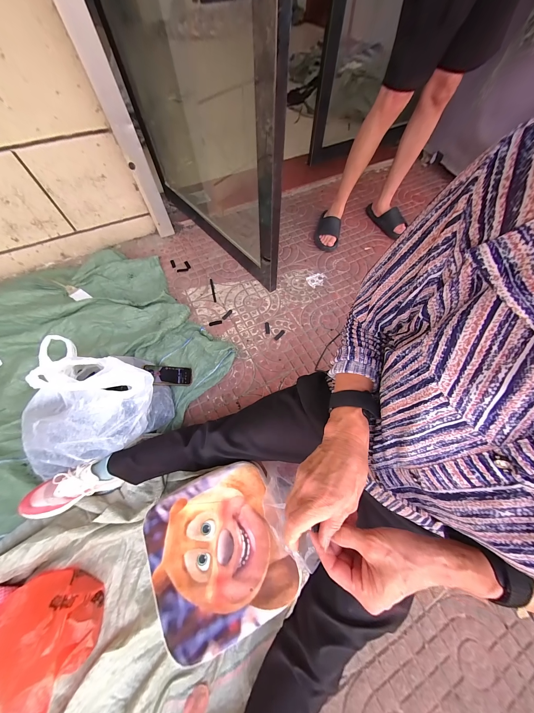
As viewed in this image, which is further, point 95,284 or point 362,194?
point 362,194

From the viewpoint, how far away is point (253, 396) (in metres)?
0.825

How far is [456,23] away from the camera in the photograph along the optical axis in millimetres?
727

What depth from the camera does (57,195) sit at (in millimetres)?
936

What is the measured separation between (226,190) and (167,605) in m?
1.824

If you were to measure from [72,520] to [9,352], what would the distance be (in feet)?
2.317

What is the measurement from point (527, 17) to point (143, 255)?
2149mm

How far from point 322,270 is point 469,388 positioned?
107.3cm

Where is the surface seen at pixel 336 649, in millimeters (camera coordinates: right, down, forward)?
(118, 497, 380)

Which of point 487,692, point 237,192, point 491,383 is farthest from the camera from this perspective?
point 237,192

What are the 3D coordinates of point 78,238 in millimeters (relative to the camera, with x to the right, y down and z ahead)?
(-913, -570, 1082)

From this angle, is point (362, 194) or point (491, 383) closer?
point (491, 383)

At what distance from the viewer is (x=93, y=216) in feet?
3.430

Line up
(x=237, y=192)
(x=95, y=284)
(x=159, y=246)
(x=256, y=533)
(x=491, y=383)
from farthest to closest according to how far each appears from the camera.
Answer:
(x=237, y=192)
(x=159, y=246)
(x=95, y=284)
(x=256, y=533)
(x=491, y=383)

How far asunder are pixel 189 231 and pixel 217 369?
864mm

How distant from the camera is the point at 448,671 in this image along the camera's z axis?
21.36 inches

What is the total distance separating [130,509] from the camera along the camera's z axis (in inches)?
25.85

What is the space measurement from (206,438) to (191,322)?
57.0 cm

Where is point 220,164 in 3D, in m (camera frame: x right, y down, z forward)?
(-0.275, -1.127, 1.315)

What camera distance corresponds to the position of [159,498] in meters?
0.661

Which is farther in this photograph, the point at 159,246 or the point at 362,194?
the point at 362,194

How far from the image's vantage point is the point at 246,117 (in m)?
1.132

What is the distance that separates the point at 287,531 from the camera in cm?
21.9
